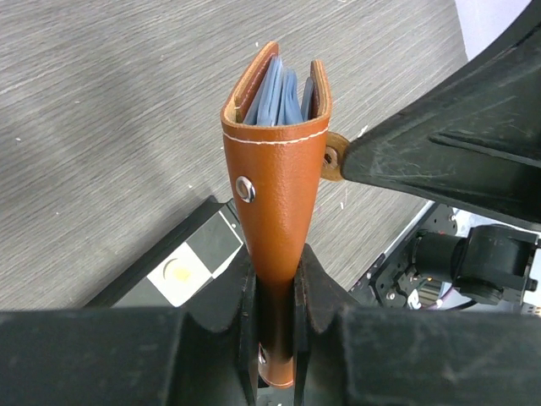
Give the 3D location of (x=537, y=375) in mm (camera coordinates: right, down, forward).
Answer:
(22, 14, 30)

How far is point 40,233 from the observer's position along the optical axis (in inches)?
9.82

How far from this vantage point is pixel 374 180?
0.472ft

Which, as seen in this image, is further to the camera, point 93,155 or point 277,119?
point 93,155

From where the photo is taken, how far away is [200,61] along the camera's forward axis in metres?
0.307

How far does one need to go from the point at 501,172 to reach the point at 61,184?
26.2cm

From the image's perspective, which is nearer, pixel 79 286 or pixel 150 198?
pixel 79 286

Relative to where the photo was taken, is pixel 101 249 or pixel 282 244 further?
pixel 101 249

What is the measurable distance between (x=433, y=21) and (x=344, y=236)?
0.336 m

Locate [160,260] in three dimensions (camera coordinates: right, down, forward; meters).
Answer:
(-0.079, 0.041, 0.263)

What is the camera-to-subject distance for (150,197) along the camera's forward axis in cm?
29.1

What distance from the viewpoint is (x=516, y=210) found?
137 millimetres

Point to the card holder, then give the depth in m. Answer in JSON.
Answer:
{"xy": [278, 194], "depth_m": 0.087}

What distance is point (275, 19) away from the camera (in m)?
0.348

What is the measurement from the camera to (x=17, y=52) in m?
0.235

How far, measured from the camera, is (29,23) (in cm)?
23.8

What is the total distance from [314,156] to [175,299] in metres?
0.214

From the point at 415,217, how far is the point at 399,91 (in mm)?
174
